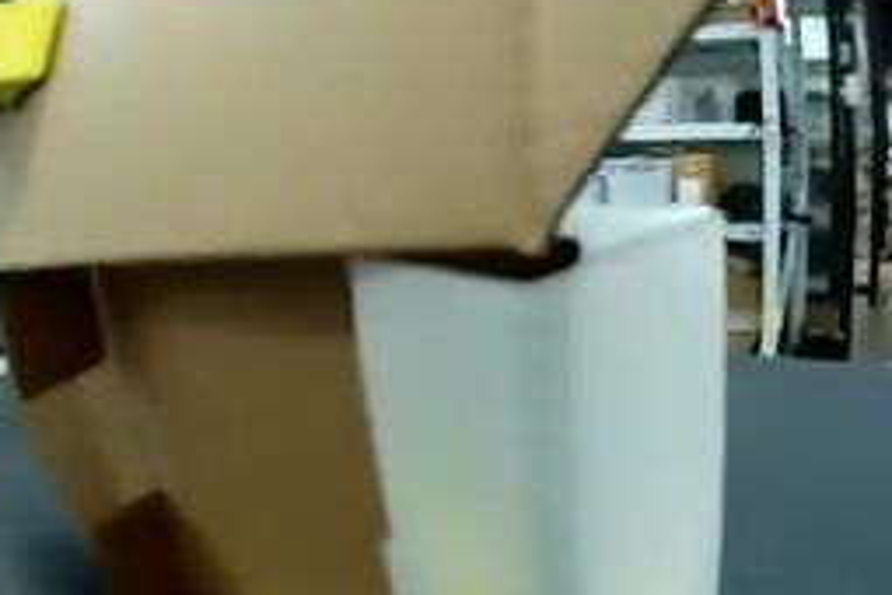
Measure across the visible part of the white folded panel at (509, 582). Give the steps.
Actual span: about 5.1 cm
Opposite edges: (389, 587), (718, 576)
Apparent span = sqrt((718 - 389)^2 + (587 - 576)^2) = 329 px
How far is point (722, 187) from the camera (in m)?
2.64
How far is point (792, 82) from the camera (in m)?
2.61
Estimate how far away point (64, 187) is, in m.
0.13
